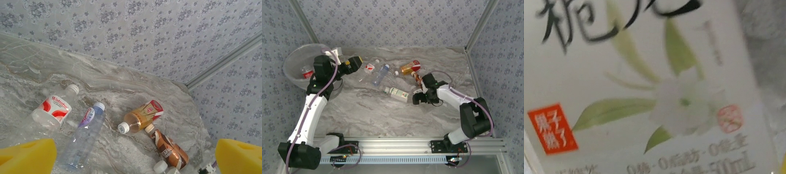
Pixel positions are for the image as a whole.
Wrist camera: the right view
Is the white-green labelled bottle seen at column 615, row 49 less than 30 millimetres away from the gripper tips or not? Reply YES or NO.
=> NO
